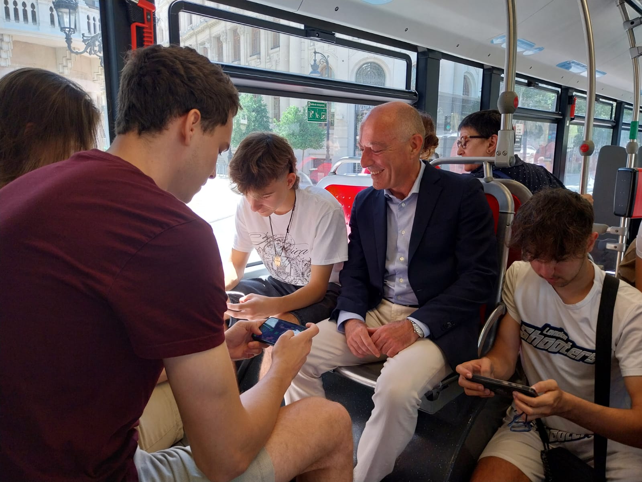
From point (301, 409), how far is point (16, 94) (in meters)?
1.27

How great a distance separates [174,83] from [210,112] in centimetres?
11

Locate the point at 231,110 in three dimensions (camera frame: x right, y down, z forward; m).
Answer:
(-0.24, -0.35, 1.21)

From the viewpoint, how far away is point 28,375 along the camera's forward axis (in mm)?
795

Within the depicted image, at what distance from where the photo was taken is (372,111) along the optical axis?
233cm

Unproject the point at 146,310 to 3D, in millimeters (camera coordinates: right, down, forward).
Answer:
(-319, 127, 813)

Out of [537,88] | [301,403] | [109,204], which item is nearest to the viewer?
[109,204]

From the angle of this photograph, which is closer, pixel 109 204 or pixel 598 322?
pixel 109 204

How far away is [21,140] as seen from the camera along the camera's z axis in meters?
1.36

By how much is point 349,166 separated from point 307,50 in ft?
4.17

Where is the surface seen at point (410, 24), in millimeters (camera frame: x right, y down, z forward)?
(711, -1721, 3537)

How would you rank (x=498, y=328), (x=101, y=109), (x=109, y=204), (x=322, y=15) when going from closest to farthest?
(x=109, y=204) → (x=498, y=328) → (x=101, y=109) → (x=322, y=15)

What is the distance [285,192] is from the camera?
231cm

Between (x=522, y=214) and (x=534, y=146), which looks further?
(x=534, y=146)

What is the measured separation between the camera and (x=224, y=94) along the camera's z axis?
3.82 ft

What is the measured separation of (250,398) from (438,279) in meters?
1.29

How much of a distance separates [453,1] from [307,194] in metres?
2.27

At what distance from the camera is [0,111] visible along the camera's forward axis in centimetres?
135

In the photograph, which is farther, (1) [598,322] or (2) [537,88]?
(2) [537,88]

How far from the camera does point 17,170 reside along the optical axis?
1.37m

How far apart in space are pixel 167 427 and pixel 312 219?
4.07 ft

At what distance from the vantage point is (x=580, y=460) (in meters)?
1.54

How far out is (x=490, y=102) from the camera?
5398 mm
